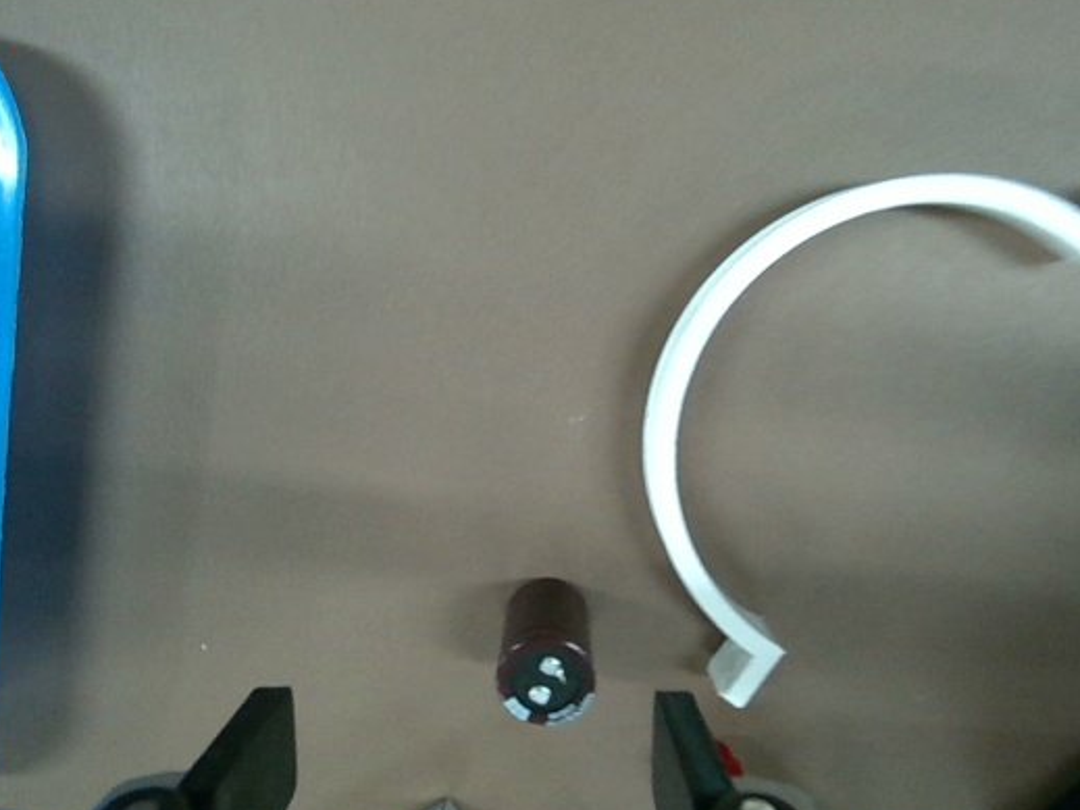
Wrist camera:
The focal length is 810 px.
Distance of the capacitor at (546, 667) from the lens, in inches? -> 9.4 inches
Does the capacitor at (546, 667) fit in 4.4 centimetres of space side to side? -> yes
